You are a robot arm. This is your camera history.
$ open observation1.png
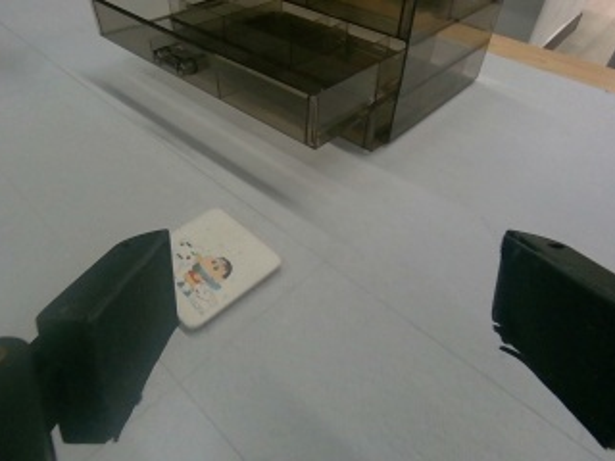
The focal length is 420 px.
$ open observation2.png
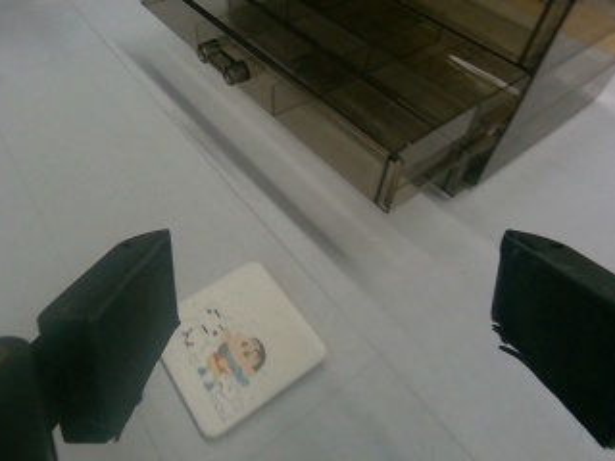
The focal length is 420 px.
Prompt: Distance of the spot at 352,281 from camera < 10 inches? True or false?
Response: True.

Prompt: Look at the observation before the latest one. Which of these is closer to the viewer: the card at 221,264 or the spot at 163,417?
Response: The spot at 163,417 is in front.

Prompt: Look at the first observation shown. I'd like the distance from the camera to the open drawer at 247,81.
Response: Roughly 9.1 inches.

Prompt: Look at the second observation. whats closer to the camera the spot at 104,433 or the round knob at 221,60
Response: The nearer one is the spot at 104,433.

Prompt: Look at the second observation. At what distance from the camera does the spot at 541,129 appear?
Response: Around 9.5 inches.

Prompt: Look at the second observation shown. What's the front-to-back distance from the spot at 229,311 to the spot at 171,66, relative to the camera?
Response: 4.5 inches.

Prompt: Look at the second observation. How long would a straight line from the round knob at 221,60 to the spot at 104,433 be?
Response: I'd say 7.2 inches.

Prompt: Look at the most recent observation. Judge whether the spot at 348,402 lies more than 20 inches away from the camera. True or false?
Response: False.

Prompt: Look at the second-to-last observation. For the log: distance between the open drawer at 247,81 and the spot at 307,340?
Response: The distance is about 5.6 inches.

